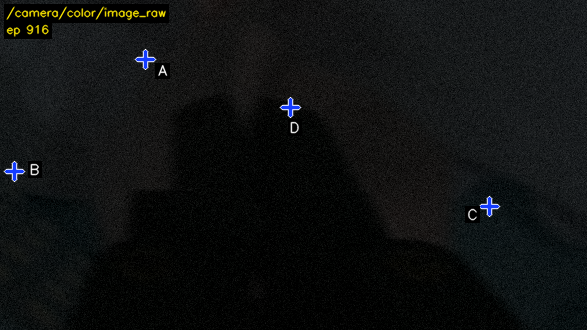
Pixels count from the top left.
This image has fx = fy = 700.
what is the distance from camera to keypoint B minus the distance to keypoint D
Approximately 3.4 inches.
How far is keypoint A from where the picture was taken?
Approximately 8.3 inches.
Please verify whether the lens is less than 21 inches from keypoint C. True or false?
True.
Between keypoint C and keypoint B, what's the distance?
Approximately 5.9 inches.
